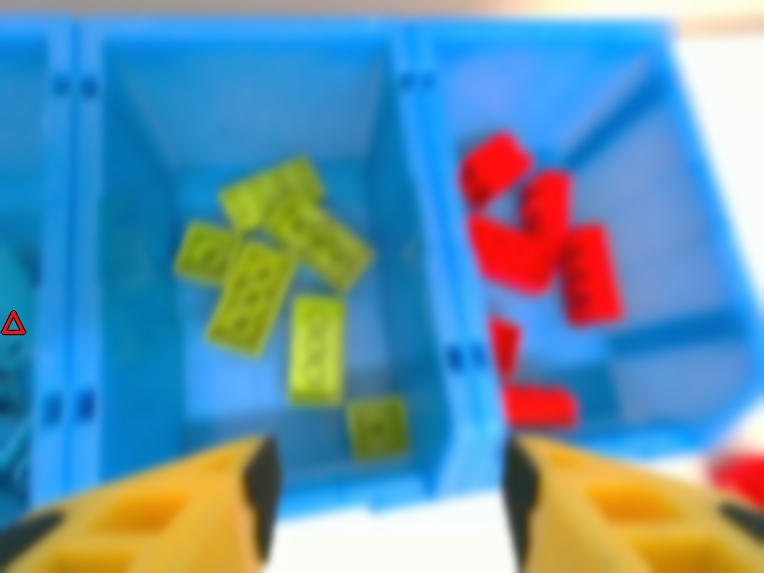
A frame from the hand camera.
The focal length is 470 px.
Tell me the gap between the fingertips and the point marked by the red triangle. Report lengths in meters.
about 0.26 m

